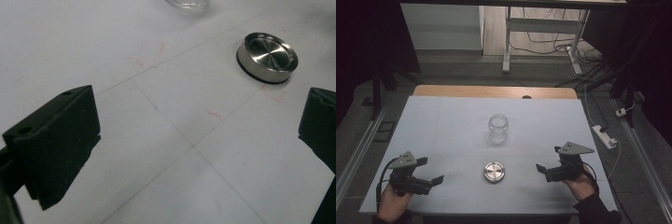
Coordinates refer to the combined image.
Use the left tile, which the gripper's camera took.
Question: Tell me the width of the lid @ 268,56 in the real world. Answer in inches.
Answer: 2.6in.

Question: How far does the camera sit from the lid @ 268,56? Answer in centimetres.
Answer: 24.3cm.

